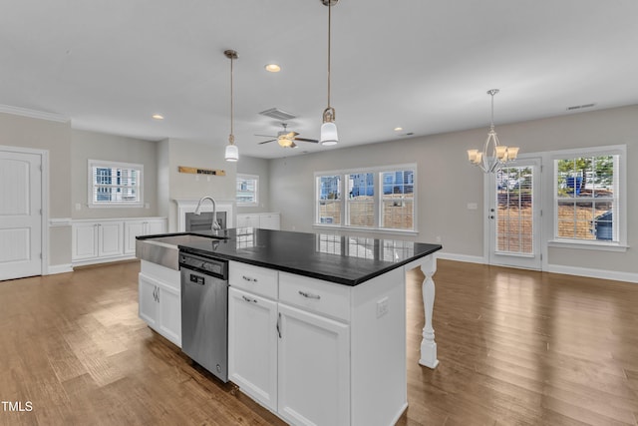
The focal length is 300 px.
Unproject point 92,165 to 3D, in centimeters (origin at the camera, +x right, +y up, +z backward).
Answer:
(-471, 99, -622)

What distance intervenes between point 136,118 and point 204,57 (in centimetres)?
294

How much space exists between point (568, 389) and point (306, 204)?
7.45 meters

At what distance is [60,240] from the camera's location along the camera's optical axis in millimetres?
5199

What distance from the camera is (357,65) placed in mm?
3246

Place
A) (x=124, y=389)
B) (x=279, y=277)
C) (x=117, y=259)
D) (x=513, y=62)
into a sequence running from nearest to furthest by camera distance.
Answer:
(x=279, y=277) < (x=124, y=389) < (x=513, y=62) < (x=117, y=259)

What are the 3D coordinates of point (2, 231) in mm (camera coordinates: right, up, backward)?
(-4920, -294, -4656)

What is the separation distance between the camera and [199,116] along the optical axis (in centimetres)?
511

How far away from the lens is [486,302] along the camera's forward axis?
3.63m

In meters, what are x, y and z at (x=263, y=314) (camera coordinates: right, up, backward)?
(-0.31, -0.57, -1.67)

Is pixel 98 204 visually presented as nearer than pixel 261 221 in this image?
Yes

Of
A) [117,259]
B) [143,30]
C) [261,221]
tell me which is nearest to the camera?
[143,30]

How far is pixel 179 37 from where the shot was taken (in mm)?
2691

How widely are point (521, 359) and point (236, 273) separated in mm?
2272

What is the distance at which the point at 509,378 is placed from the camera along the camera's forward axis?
6.82 ft

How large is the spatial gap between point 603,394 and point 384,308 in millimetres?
1659

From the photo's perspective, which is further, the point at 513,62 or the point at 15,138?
the point at 15,138

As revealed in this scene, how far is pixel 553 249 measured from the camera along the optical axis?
17.0ft

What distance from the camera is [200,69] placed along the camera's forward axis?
3344 millimetres

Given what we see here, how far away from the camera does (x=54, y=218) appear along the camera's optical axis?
5113 millimetres

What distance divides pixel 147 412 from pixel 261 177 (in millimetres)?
8354

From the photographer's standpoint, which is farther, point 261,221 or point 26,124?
point 261,221

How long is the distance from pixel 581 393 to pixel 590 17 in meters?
2.81
